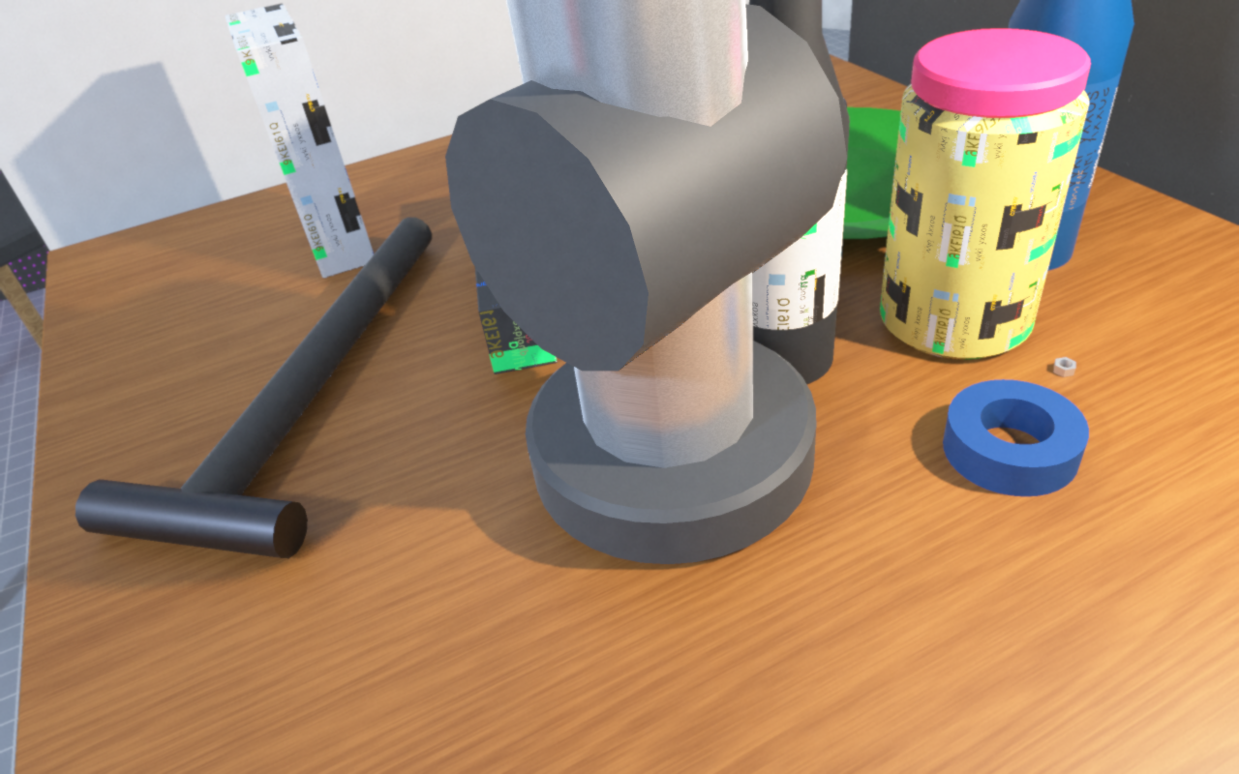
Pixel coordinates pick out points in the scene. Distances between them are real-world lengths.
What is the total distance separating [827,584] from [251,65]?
17.25 inches

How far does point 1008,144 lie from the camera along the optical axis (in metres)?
0.39

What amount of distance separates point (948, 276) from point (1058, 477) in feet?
0.37

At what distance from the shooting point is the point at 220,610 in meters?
0.39

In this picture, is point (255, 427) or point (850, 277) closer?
point (255, 427)

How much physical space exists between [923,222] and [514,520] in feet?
0.81

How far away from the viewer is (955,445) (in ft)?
1.33

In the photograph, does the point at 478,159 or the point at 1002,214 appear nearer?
the point at 478,159

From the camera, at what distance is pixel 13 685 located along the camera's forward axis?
111.9 centimetres

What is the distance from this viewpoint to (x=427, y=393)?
497 millimetres

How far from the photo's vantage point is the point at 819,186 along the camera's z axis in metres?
0.33

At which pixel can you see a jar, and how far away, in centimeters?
(980,188), 40.2 centimeters

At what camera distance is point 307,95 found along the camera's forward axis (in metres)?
0.54

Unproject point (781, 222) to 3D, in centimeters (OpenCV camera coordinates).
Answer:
(6.1, -6.2, 32.5)

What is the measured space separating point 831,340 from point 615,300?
206 mm

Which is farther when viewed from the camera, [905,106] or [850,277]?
[850,277]

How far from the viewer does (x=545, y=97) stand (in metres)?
0.28

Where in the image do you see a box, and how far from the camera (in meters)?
(301, 135), 0.549 meters

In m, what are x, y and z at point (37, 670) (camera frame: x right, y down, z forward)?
(-0.253, 0.123, 0.376)
